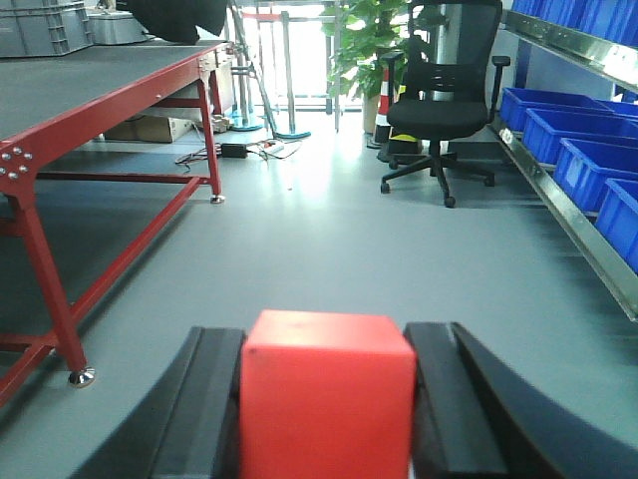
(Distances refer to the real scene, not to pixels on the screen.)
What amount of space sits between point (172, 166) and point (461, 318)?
7.002 feet

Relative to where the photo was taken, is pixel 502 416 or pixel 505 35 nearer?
pixel 502 416

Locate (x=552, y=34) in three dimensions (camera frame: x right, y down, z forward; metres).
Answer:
(0.882, -0.706, 1.894)

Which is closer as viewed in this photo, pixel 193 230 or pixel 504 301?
pixel 504 301

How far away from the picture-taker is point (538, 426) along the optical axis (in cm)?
7.1

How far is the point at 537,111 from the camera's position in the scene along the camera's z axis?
224.8cm

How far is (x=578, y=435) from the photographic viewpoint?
0.07m

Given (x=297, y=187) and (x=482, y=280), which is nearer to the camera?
(x=482, y=280)

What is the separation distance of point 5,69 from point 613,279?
7.867 feet

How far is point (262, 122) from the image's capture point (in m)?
3.88

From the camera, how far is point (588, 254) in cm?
152.7

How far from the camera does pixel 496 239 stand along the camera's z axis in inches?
86.07

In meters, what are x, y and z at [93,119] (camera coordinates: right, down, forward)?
(-0.689, -0.305, 1.499)

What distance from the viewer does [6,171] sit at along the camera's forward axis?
115.9 centimetres

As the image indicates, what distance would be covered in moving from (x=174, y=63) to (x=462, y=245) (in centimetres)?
145.8

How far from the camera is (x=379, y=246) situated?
215.9cm

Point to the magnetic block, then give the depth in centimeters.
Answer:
(327,394), 8.7 centimeters

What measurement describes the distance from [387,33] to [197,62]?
1.40 metres
